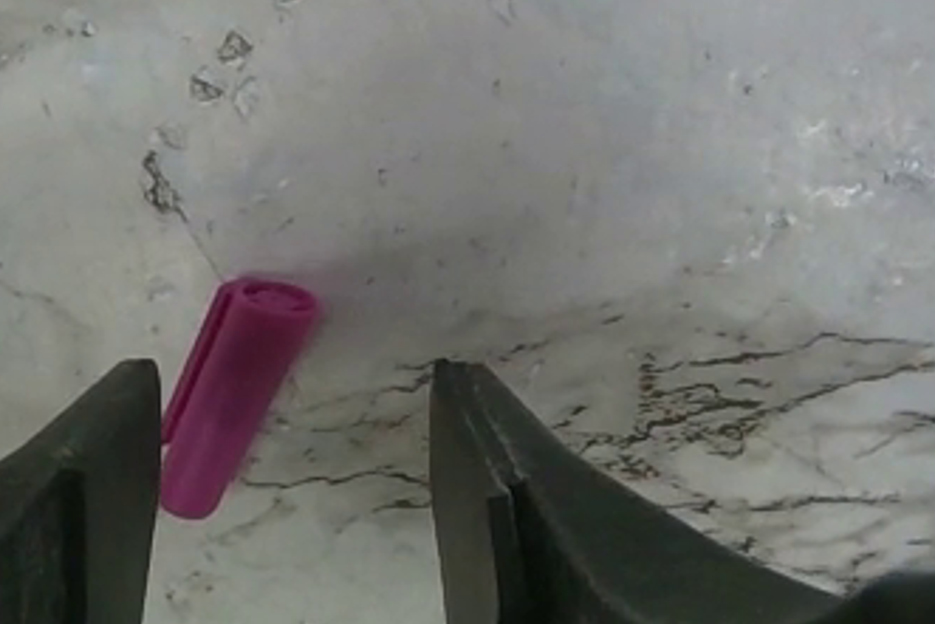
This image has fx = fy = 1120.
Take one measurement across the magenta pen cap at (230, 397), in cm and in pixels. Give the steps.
Actual span ≈ 1.5 cm
Edges: (182, 371), (264, 415)
Span in pixels = √((264 - 182)² + (415 - 371)²) = 93 px
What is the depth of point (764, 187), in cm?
14.6
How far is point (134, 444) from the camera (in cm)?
12.4
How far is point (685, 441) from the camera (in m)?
0.16
